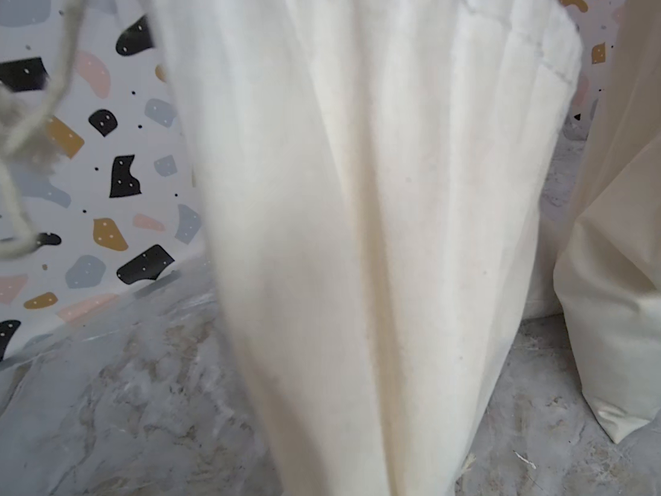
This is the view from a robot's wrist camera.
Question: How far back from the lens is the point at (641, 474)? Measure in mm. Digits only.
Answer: 240

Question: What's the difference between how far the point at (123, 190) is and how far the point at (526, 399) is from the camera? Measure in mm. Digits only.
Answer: 174

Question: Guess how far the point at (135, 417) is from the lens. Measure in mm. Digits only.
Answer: 368

